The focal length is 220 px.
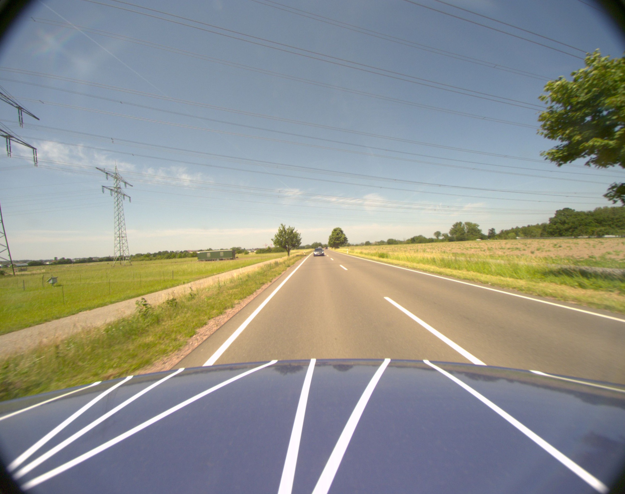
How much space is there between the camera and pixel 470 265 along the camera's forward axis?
1227 cm

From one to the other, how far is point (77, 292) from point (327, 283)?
2016 centimetres

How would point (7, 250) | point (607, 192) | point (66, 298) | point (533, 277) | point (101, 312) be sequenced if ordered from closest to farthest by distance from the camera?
point (607, 192)
point (533, 277)
point (101, 312)
point (66, 298)
point (7, 250)

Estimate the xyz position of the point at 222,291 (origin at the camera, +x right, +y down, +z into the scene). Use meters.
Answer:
(-3.92, 1.80, 9.43)

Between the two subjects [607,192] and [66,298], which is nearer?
[607,192]

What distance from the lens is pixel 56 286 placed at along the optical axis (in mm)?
21006

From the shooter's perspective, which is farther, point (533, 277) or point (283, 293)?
point (533, 277)

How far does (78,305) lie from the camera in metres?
12.3

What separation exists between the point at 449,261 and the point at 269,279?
35.3 feet

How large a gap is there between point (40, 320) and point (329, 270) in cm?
1422

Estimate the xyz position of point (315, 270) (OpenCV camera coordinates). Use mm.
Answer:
(145, 1494, 15768)

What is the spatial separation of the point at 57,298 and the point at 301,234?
33.7 metres

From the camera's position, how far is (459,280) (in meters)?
9.51

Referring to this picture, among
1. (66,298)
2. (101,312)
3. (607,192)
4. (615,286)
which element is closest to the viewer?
(615,286)

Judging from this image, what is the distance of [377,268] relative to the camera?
1548cm

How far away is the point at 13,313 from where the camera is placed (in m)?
11.0

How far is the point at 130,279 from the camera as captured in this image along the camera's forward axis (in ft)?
83.1

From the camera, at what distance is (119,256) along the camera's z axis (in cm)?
6921

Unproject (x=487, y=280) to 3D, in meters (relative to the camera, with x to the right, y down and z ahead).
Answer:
(7.19, 1.29, 9.08)

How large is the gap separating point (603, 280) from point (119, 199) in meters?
96.8

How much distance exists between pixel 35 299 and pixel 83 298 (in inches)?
146

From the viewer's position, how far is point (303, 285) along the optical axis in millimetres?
9763

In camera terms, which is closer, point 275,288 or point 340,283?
point 275,288
